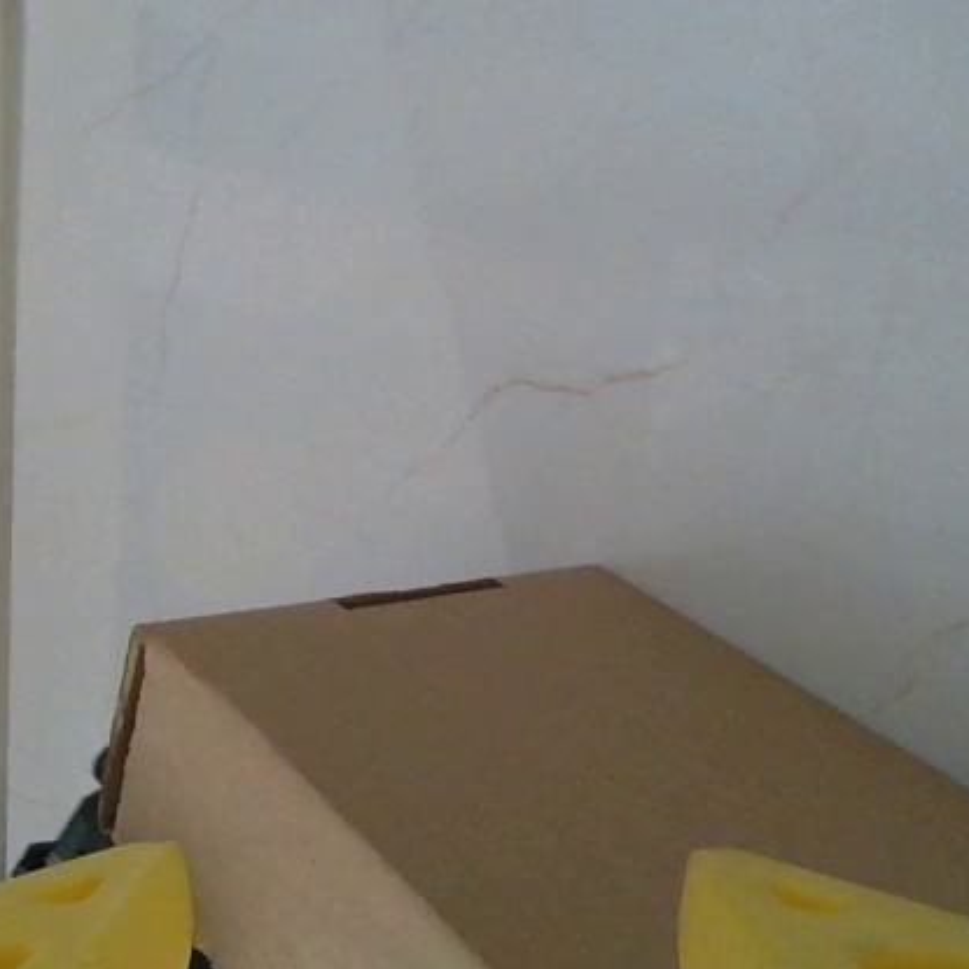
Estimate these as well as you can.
Is the pointing axis of your fingers within 0.01 meters of the cardboard @ (x=440, y=799)? (Y/N)
N
From the tips of the fingers, how far forward along the approach axis is the cardboard @ (x=440, y=799) in metres? Roughly is fine. Number only.
0.05
